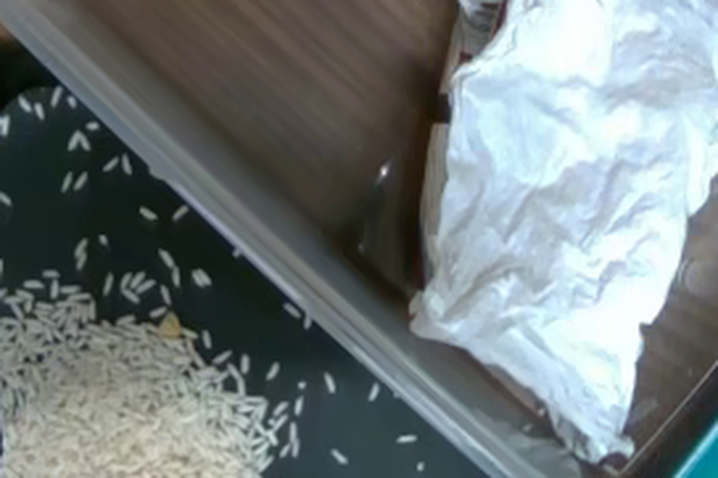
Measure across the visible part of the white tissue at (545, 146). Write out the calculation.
Physical span: about 8.0 cm
Endpoints: (450, 96), (687, 222)
Span in the image = sqrt((687 - 450)^2 + (222 - 96)^2) = 268 px
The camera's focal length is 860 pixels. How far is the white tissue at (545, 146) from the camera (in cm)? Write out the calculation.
Distance from the camera = focal length * physical span / span in the image = 860 * 8.0 / 268 = 25.7 cm
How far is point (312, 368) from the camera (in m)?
0.29
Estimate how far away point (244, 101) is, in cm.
29.8
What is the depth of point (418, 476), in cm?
29.7
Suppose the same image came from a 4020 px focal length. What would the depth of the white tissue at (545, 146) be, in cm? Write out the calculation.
Distance from the camera = focal length * physical span / span in the image = 4020 * 8.0 / 268 = 120.0 cm
